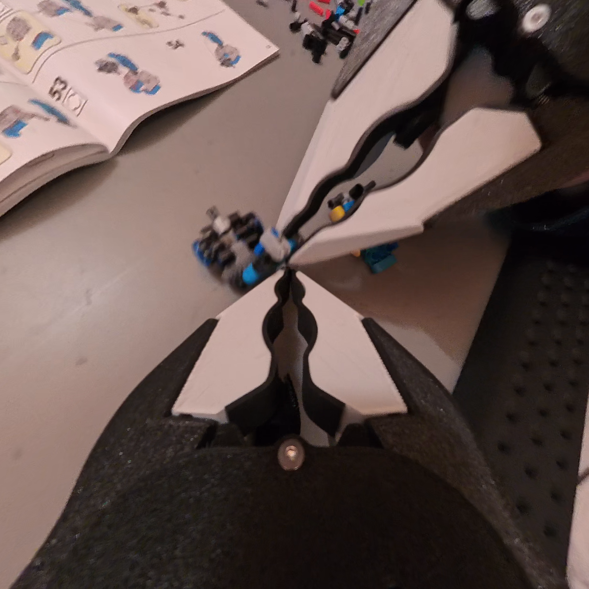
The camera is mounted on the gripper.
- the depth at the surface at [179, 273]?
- 14.6 centimetres
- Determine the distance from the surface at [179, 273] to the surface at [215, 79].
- 15.9 centimetres
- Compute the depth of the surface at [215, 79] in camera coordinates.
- 18.9 centimetres
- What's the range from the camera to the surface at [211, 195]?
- 16.6 centimetres
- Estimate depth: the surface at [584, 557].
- 19.6 centimetres
